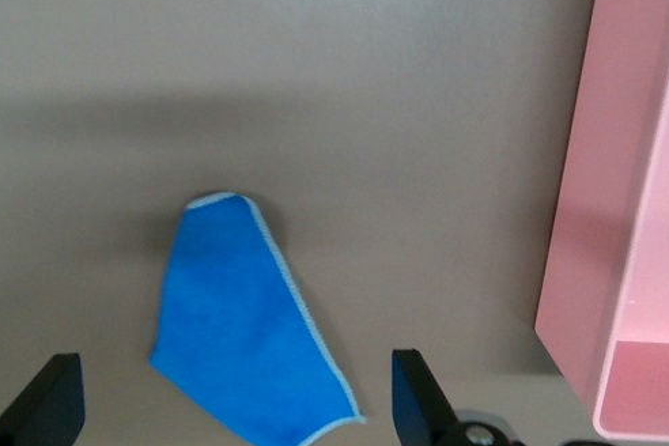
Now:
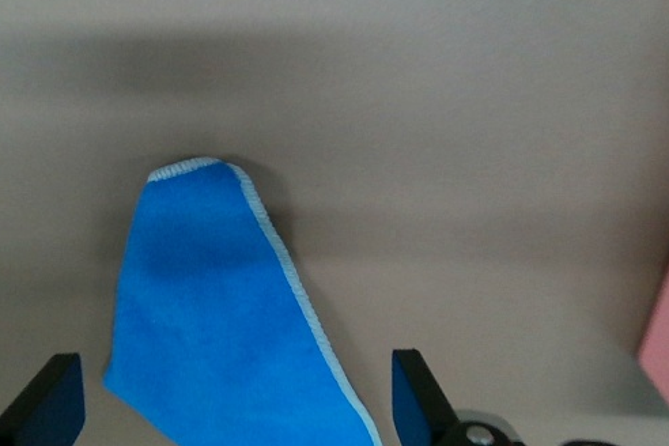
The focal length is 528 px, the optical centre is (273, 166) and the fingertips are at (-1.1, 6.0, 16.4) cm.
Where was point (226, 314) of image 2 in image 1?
[240, 303]
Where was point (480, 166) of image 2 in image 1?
[414, 193]
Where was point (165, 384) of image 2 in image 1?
[195, 359]
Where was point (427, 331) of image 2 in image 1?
[384, 313]
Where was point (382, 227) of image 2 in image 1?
[351, 239]
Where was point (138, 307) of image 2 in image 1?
[176, 301]
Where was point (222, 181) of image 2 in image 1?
[238, 208]
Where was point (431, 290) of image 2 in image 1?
[385, 282]
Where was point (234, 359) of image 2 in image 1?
[246, 337]
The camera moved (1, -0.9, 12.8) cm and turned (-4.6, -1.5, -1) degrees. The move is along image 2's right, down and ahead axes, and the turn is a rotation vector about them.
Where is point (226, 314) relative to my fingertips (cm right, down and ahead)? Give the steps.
In image 1: (240, 303)
Lens distortion: small
Without the rotation = (240, 303) rotated by (4.6, 1.5, 1) degrees = (252, 258)
Parallax in y = 258 − 314 = -56 px
Pixels from centre = 258 − 166 = 92 px
Depth = (focal length × move down − pixels from centre × move ahead) / parallax = (528 × (-0.9) − 92 × 12.8) / (-56) = (-475.2 − 1177.6) / (-56) = -1652.8 / (-56) = 29.5 cm
Right of the camera = (x − centre x) × depth / focal length = (226 − 273) × 29.5 / 528 = -2.6 cm
Down from the camera = (y − centre y) × depth / focal length = (314 − 166) × 29.5 / 528 = 8.3 cm
Offset = (right, down, depth) − fingertips = (-2.6, 8.3, 29.5) − (-1.1, 6.0, 16.4) = (-1.5, 2.3, 13.1) cm
Is that point where the fingertips would close? no
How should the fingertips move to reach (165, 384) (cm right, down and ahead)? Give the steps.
In image 1: (195, 359)
Lens distortion: small
Without the rotation = (195, 359) rotated by (4.6, 1.5, 1) degrees = (208, 310)
Parallax in y = 310 − 384 = -74 px
Pixels from centre = 310 − 166 = 144 px
Depth = (focal length × move down − pixels from centre × move ahead) / parallax = (528 × (-0.9) − 144 × 12.8) / (-74) = (-475.2 − 1843.2) / (-74) = -2318.4 / (-74) = 31.3 cm
Right of the camera = (x − centre x) × depth / focal length = (165 − 273) × 31.3 / 528 = -6.4 cm
Down from the camera = (y − centre y) × depth / focal length = (384 − 166) × 31.3 / 528 = 12.9 cm
Offset = (right, down, depth) − fingertips = (-6.4, 12.9, 31.3) − (-1.1, 6.0, 16.4) = (-5.3, 6.9, 14.9) cm
Is that point where the fingertips would close? no
